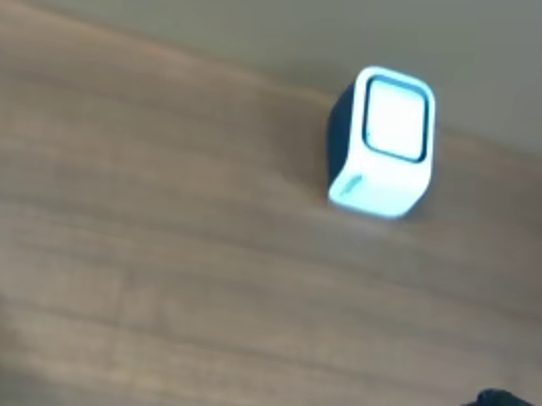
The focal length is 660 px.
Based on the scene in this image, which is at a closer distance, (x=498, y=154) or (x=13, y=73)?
(x=13, y=73)

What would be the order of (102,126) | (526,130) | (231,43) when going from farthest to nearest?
(526,130) → (231,43) → (102,126)

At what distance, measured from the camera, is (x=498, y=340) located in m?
0.674

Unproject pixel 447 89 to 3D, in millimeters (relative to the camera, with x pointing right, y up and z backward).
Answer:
(191, 126, -770)

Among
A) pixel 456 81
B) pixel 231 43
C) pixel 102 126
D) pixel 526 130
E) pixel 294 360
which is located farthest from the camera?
pixel 526 130

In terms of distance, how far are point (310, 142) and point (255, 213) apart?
0.123 m

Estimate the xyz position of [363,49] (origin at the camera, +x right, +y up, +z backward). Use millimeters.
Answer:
(93, 162, -718)

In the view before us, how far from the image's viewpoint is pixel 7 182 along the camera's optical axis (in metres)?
0.532

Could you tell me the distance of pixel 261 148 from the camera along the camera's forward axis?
67.7cm

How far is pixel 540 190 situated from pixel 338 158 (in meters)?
0.295

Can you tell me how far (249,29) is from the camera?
2.265 feet

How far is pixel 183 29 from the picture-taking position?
68.7 cm

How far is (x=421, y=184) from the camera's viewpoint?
659mm

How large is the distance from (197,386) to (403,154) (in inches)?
11.80

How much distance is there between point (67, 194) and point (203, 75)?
8.70 inches

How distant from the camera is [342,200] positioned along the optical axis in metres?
0.672

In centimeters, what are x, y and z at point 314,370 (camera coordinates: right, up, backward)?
(3.4, -14.0, -56.6)

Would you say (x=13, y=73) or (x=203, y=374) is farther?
(x=13, y=73)

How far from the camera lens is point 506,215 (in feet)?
2.559

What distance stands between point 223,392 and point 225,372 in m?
0.017

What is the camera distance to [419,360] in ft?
2.032

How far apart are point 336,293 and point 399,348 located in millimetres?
72

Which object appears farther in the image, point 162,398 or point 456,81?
point 456,81
